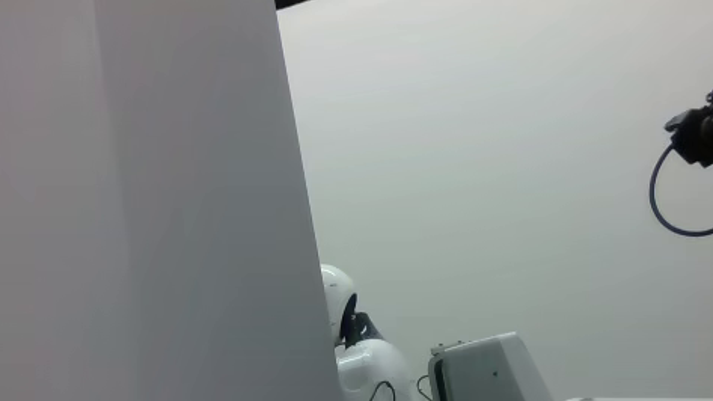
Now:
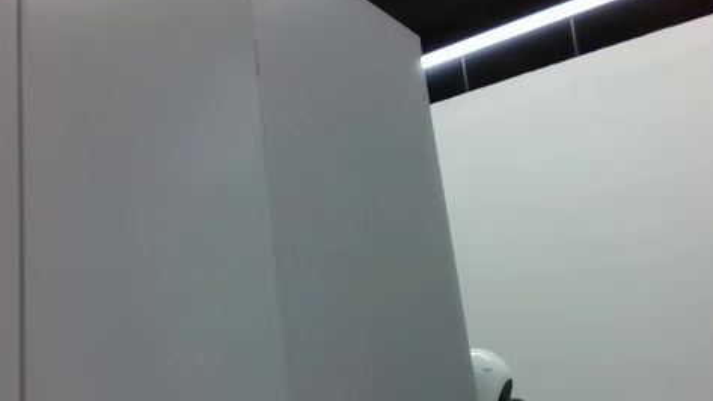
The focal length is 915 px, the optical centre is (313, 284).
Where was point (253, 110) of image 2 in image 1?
[88, 15]
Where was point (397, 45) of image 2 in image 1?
out of view
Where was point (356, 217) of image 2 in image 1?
[204, 135]
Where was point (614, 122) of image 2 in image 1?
[451, 36]
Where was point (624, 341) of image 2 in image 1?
[460, 252]
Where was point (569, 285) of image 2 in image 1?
[408, 199]
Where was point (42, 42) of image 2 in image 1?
out of view
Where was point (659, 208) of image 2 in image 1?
[493, 123]
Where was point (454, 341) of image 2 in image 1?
[305, 262]
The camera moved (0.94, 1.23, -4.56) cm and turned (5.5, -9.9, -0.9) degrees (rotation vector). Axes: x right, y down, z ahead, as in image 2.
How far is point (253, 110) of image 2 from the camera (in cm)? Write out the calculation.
Same point in image 1: (88, 15)
Lens distortion: small
Corrected for the turn = (88, 15) rotated by (-5.5, 9.9, 0.9) degrees = (257, 112)
Parallax in x = 257 - 253 = 4 px, too small to triangulate
Depth: about 105.8 cm
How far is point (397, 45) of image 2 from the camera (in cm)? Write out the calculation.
Same point in image 1: out of view, so can't triangulate
Depth: about 142.7 cm
